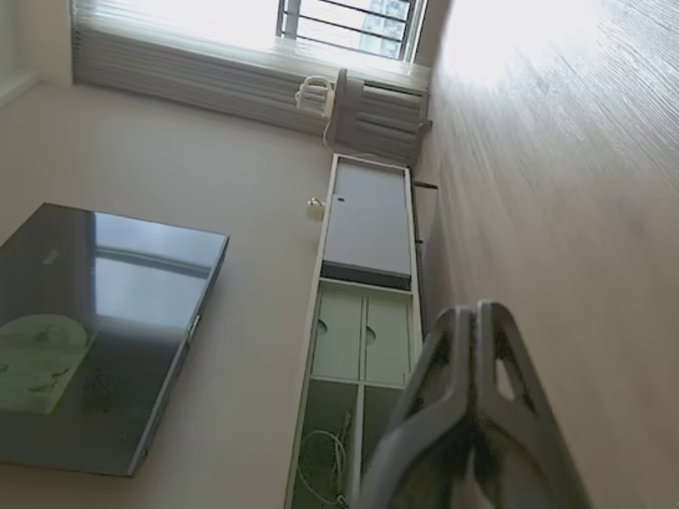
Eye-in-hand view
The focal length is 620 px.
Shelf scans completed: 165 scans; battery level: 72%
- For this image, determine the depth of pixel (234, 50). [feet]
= 11.5
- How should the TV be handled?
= Hold it by its edges and avoid pressing on the screen.
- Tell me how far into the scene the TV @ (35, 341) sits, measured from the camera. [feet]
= 6.4
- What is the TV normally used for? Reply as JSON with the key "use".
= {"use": "watching shows and videos"}
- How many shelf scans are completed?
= 165 scans
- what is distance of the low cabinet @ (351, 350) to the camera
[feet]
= 5.7
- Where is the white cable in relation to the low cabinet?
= Inside an open compartment
